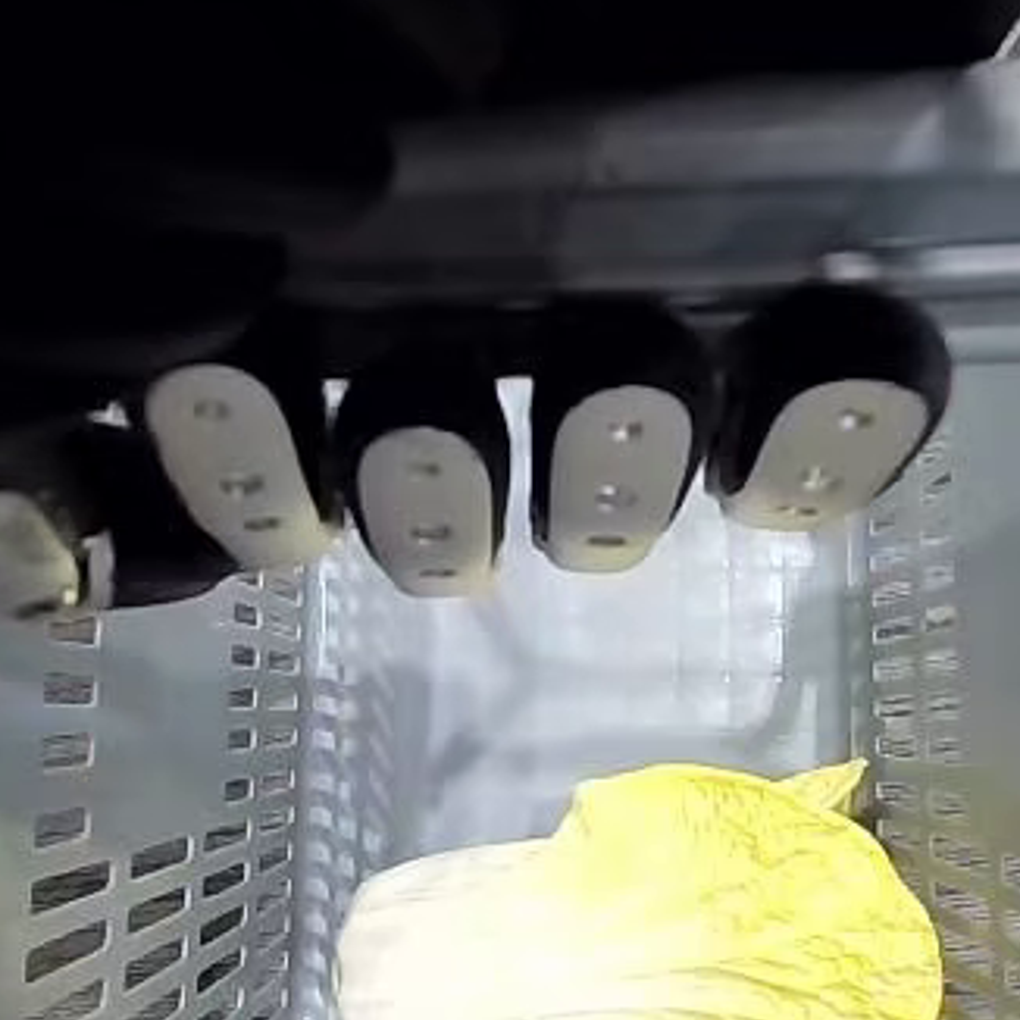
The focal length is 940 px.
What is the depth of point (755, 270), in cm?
7.3
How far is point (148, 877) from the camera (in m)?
0.245
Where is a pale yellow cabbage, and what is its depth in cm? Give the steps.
Pixel: (664, 943)
Opposite edges: (339, 948), (940, 948)
Size in the image = 940 − 339 = 601 px
True size ≈ 18.5 cm
Distance from the camera = focal length × true size / size in the image = 940 × 18.5 / 601 = 28.9 cm
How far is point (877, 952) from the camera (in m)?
0.279
